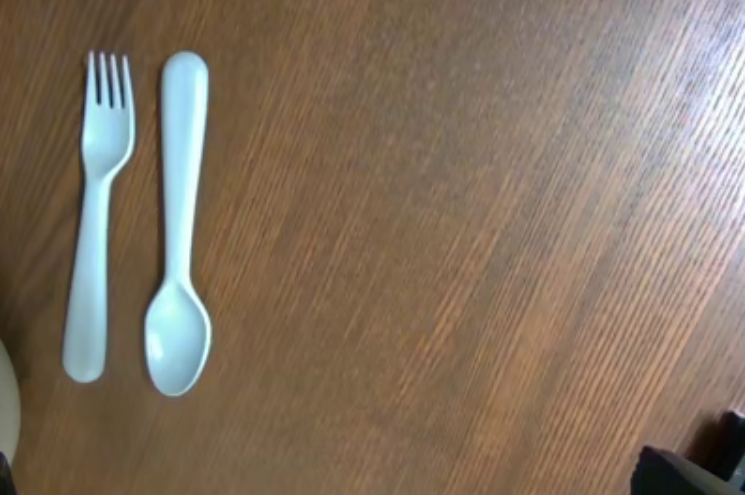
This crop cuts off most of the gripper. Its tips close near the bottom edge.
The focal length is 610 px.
Which side of the fingers is the fork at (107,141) on, and how far over? -> 9.7 cm to the left
In the eye-in-hand camera, how far vertically is the fork from the gripper's approach line? -> 0.4 cm up
Moving forward 40 cm along where it's aimed, does the hand stay short of the fork? (yes/no) -> No
